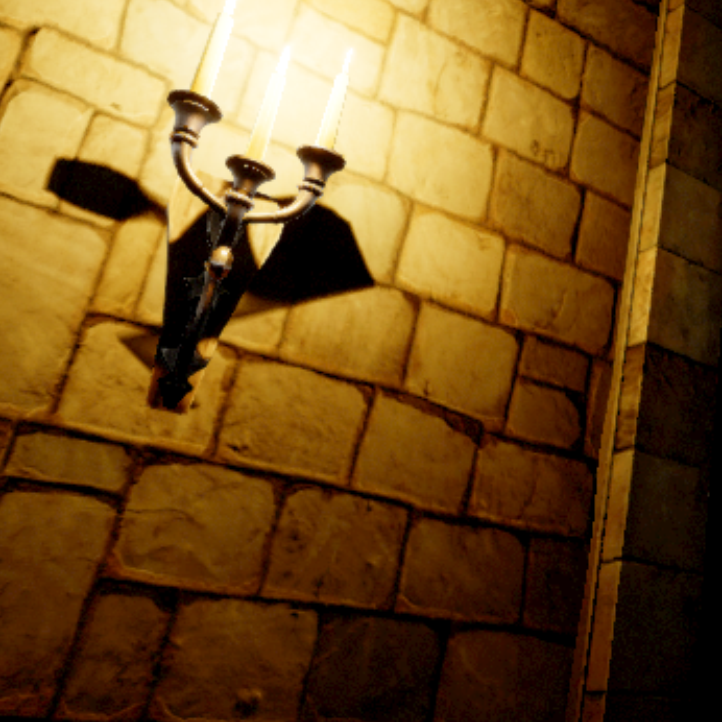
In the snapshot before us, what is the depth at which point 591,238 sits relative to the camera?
90.6 inches

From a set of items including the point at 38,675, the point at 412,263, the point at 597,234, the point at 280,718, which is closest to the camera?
the point at 38,675

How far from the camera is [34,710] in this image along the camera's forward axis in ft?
5.29

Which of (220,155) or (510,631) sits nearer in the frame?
(220,155)

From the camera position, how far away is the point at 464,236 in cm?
211

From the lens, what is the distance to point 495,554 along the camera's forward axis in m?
2.06

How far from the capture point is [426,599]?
1955mm

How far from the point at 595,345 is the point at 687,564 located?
781mm

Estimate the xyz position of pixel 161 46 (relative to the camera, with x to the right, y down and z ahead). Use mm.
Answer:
(-537, -862, 1805)

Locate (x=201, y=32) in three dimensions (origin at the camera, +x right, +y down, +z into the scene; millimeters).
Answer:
(-442, -928, 1844)

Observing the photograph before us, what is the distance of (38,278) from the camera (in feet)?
5.43

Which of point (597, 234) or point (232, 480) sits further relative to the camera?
point (597, 234)

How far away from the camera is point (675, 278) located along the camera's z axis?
90.9 inches

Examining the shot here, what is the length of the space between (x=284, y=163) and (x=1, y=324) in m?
0.82

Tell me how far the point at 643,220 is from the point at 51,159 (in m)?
1.93

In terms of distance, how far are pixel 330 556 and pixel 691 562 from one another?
124 cm

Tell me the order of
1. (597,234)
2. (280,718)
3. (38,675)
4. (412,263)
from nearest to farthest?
1. (38,675)
2. (280,718)
3. (412,263)
4. (597,234)

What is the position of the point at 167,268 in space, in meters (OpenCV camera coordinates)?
(-0.49, -0.25, 1.75)

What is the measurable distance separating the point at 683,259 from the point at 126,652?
2115 mm

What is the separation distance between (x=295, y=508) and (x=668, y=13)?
94.7 inches

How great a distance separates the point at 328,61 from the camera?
198 cm

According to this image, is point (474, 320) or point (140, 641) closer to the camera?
point (140, 641)

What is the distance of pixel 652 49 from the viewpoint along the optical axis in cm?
251
